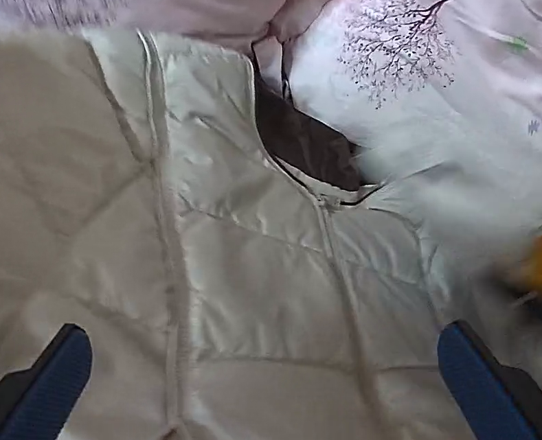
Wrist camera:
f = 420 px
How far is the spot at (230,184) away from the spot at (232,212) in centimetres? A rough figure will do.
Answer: 2 cm
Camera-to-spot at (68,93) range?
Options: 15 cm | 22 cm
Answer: 22 cm
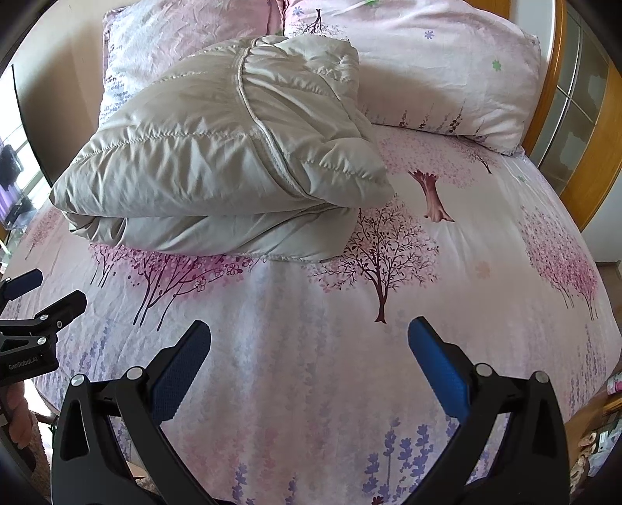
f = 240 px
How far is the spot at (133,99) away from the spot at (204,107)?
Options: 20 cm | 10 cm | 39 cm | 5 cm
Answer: 10 cm
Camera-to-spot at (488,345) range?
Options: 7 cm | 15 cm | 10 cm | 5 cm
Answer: 15 cm
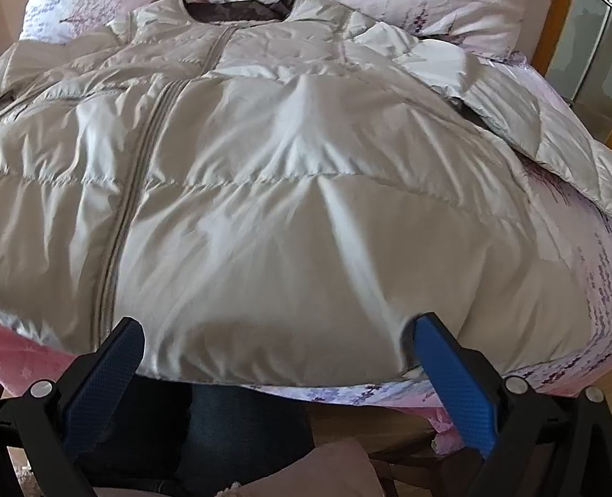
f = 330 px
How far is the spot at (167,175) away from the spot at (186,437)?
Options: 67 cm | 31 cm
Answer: 31 cm
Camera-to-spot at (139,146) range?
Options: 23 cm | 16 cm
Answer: 16 cm
